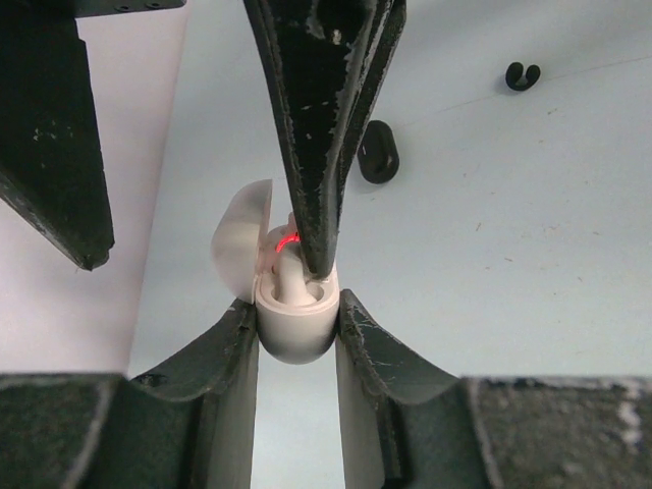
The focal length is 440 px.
Operator: What's the depth of point 273,40 in this frame?
[A] 7 centimetres
[B] 13 centimetres
Robot: [A]
Operator: Give the depth of point 44,245 relative to the camera.
[A] 81 centimetres
[B] 33 centimetres
[C] 51 centimetres
Robot: [C]
Operator: If I'm looking through this camera, how far away is point 363,343?
[A] 10 centimetres
[B] 2 centimetres
[C] 6 centimetres
[D] 4 centimetres
Robot: [A]
Operator: Which is farther away in this picture, point 527,213 or point 367,249?
[A] point 527,213
[B] point 367,249
Robot: [B]
Operator: Need depth of point 328,329 from the camera.
[A] 12 centimetres
[B] 3 centimetres
[C] 6 centimetres
Robot: [A]
